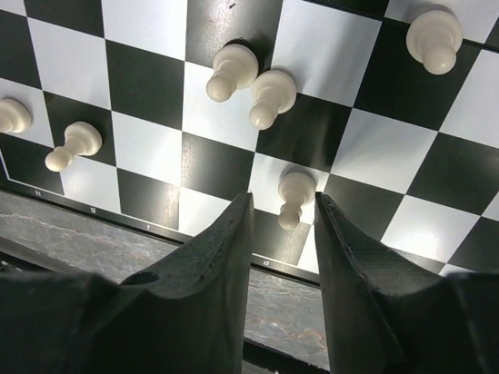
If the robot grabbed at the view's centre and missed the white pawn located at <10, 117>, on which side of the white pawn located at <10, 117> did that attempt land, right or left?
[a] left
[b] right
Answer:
[b] right
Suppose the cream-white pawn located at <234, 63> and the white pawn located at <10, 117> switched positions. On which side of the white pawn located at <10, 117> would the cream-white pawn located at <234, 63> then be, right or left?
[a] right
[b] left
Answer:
[b] left
